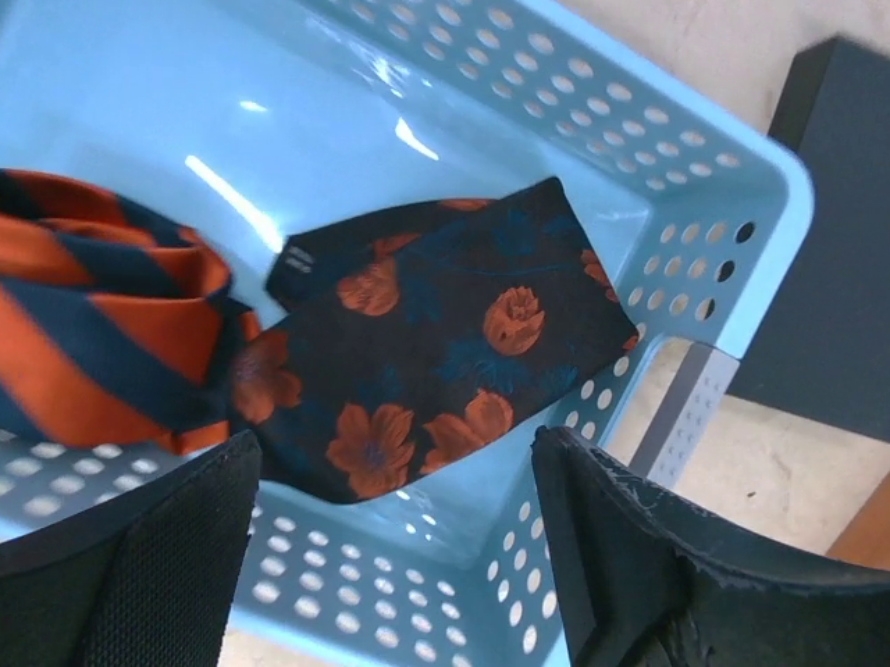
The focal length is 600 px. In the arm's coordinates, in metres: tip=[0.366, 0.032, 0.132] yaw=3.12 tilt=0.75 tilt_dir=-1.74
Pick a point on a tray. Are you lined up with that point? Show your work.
Tray: at (276, 117)
Spot straight below the gripper: (390, 394)
Offset right in the image ≈ -0.043 m
Offset up in the image ≈ 0.105 m
Image right, in the arm's axes = (cos(yaw), sin(yaw)) = (cos(3.12), sin(3.12)) = (-1.000, 0.022)
Image up, in the arm's axes = (-sin(yaw), cos(yaw)) = (-0.022, -1.000)
Move = offset right × image right + offset up × image up = -0.043 × (-1.000, 0.022) + 0.105 × (-0.022, -1.000) = (0.041, -0.106) m
Target = tip + move = (0.366, 0.032) + (0.041, -0.106) = (0.407, -0.074) m
Distance to move = √(0.041² + (-0.106)²) = 0.114 m
Lined up (within 0.02 m)? 0.114 ≥ 0.02, so no
